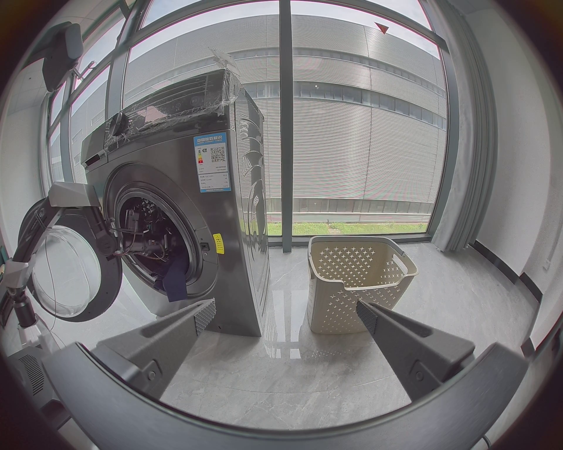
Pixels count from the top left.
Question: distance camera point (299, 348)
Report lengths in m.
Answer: 0.504 meters

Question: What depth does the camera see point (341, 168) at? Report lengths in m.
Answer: 0.951 meters

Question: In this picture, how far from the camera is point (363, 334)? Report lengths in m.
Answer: 0.527 meters

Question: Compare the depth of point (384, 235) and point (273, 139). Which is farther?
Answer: Point (384, 235)

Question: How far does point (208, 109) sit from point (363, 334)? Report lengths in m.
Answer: 0.887 meters

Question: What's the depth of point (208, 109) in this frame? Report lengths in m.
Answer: 0.206 meters

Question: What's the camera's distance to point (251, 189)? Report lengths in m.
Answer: 0.387 meters

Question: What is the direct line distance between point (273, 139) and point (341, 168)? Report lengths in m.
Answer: 0.482 meters

